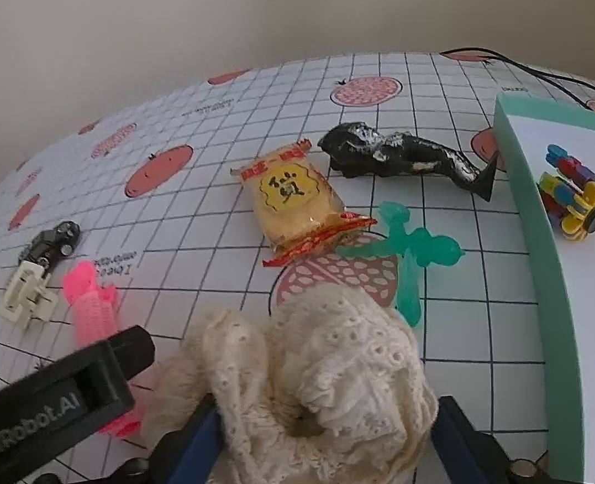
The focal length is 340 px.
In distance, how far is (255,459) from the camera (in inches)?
3.48

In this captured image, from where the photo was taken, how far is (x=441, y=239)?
137mm

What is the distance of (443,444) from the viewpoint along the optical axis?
8.4 cm

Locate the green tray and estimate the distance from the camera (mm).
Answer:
(530, 228), 141 mm

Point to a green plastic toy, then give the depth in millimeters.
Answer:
(406, 255), 140 millimeters

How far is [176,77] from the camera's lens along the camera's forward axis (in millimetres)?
516

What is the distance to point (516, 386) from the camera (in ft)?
0.350

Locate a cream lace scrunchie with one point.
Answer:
[320,405]

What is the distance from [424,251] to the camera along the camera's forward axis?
0.139 meters

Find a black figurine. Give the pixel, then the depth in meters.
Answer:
[403, 156], 0.172 meters

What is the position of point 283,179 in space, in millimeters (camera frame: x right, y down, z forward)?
(-8, -34, 183)

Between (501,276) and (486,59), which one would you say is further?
(486,59)

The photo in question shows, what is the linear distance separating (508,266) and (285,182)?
4.81 inches

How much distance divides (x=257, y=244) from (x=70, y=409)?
0.136 meters

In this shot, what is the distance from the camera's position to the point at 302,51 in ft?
1.502

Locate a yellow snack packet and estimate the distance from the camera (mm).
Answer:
(295, 197), 169 mm

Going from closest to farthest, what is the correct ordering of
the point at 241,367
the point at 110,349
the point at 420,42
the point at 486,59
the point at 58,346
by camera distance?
the point at 110,349 → the point at 241,367 → the point at 58,346 → the point at 486,59 → the point at 420,42

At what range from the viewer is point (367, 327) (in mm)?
94

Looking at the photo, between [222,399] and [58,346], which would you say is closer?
[222,399]

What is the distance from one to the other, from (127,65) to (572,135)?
0.639 metres

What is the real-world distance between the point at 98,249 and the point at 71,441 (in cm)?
20.7

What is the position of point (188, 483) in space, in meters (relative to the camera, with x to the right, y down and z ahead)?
(-0.030, 0.060, 0.069)

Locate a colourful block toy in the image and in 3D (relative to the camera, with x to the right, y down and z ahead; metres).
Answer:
(575, 200), at (0.128, -0.027, 0.120)
